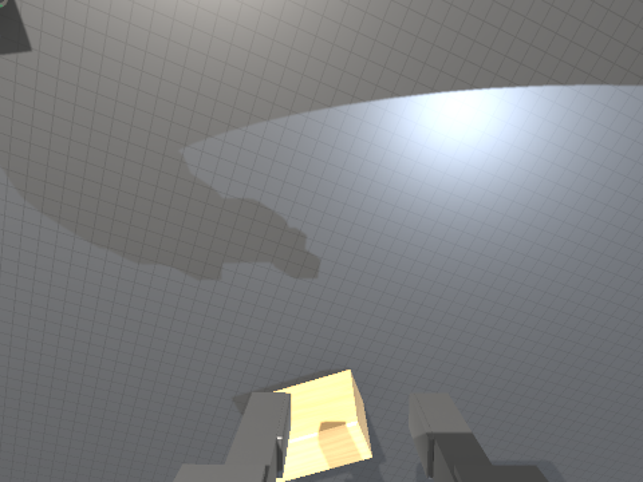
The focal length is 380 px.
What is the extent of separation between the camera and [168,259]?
0.841ft

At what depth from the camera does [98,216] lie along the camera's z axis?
0.243 metres

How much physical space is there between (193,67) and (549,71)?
7.90 inches

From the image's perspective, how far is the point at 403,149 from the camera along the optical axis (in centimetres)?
23.2

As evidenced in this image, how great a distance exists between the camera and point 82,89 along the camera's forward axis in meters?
0.214

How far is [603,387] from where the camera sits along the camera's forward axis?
0.315 m

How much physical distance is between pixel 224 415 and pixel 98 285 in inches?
5.61

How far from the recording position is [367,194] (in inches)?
9.54

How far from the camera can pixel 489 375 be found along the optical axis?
1.004 ft

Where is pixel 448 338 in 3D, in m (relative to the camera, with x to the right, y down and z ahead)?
(0.097, 0.074, 0.290)

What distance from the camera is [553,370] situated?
12.04 inches

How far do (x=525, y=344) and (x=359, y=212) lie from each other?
174 mm

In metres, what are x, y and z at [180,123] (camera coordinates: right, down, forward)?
(-0.081, -0.068, 0.222)

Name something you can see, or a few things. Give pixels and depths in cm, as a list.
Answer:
- block [326,426]: 25.7 cm

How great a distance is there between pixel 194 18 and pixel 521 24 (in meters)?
0.175
